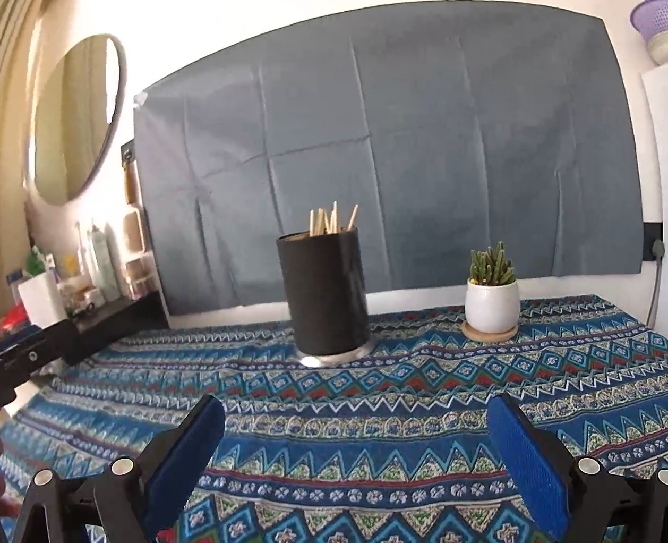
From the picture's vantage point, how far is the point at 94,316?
0.64 meters

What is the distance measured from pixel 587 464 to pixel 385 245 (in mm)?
584

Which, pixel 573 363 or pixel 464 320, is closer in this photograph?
pixel 573 363

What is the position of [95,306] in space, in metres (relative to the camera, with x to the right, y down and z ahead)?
(-0.659, 0.075, 0.726)

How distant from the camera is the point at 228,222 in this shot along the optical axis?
2.274ft

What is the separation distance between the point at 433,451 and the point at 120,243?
2.957ft

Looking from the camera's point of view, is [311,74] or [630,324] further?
[311,74]

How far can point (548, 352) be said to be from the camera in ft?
1.07

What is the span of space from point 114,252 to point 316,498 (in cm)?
88.8

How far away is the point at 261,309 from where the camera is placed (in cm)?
72.1

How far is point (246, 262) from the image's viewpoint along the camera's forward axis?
706mm

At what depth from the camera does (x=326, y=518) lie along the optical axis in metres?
0.18

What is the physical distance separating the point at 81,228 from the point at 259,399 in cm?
87.3

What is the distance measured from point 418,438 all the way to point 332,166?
0.51m

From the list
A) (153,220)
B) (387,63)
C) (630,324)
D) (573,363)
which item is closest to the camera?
(573,363)

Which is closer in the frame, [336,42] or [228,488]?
[228,488]

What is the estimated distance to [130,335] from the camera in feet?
2.16

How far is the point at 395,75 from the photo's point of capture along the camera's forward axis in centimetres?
54.7

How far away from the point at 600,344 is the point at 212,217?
75.9 centimetres

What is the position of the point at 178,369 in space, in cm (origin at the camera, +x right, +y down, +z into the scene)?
(-24.5, 14.6, 45.3)

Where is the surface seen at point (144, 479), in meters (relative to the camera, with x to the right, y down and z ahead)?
(-0.047, 0.048, 0.057)

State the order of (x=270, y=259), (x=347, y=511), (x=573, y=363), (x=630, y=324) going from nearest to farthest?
1. (x=347, y=511)
2. (x=573, y=363)
3. (x=630, y=324)
4. (x=270, y=259)

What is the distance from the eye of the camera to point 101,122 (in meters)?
0.70
